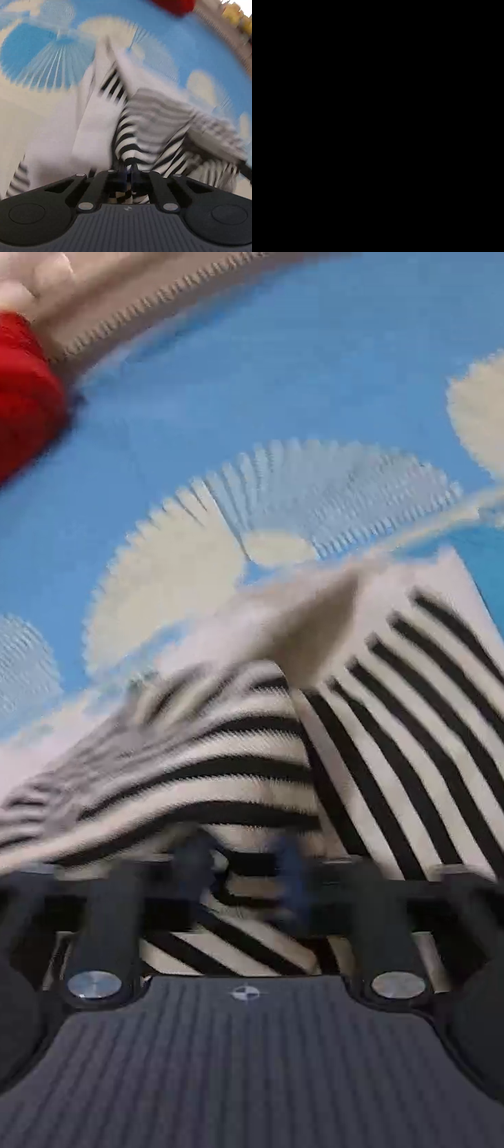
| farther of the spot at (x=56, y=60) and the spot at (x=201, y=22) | The spot at (x=201, y=22). |
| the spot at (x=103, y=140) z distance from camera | 210mm. |
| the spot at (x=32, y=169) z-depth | 156mm. |
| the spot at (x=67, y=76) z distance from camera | 216mm. |
